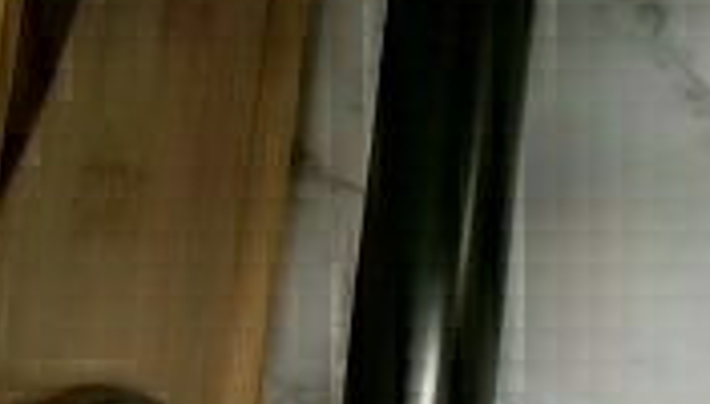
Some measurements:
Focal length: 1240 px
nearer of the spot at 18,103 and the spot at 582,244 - The spot at 18,103.
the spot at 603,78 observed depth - 0.259 m.
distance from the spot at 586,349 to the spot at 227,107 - 0.089 m.
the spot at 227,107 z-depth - 0.231 m.
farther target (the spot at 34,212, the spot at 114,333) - The spot at 114,333.
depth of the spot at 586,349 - 0.255 m.
